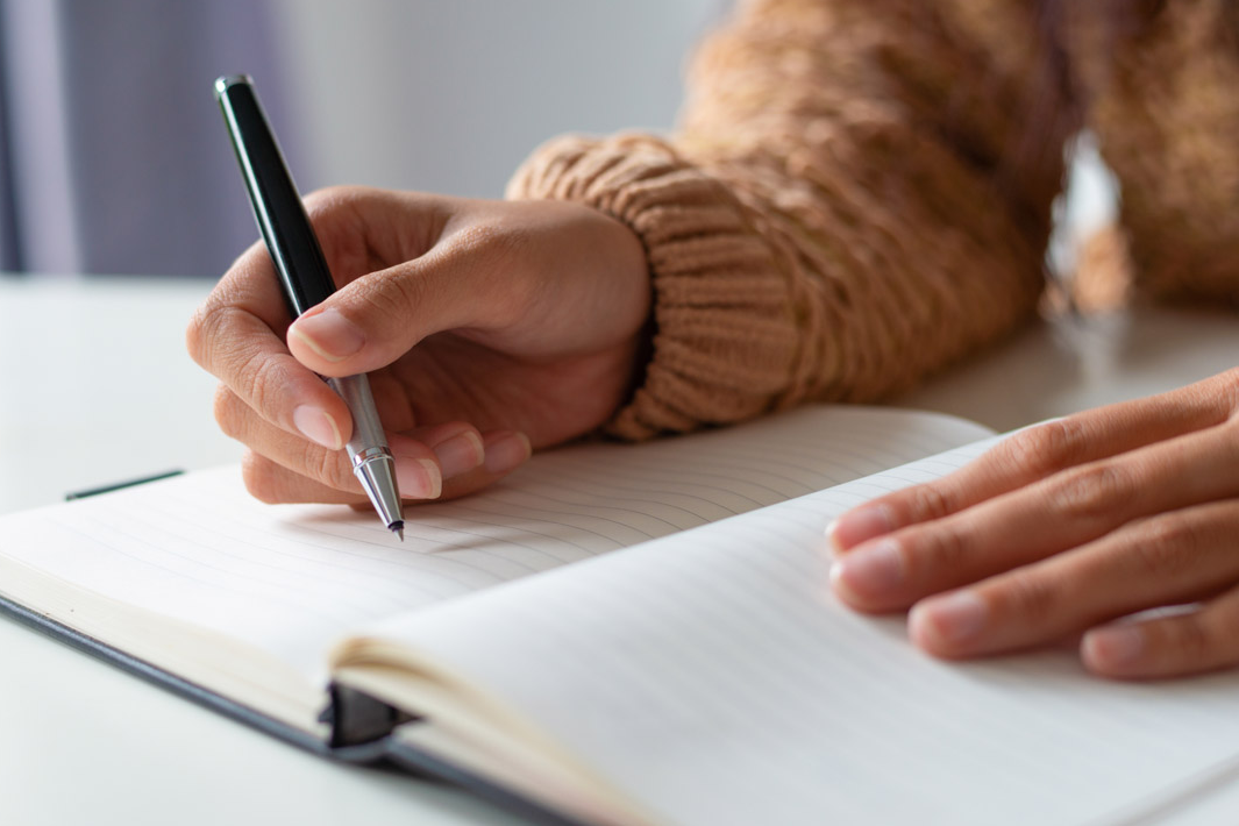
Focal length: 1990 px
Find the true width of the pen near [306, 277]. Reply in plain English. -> The pen near [306, 277] is approximately 1.3 centimeters in width.
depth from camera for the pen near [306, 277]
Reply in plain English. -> The distance from the camera to the pen near [306, 277] is 51.3 centimeters.
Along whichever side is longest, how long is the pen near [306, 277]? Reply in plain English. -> The true length of the pen near [306, 277], not its pixel size, is 12.8 centimeters.
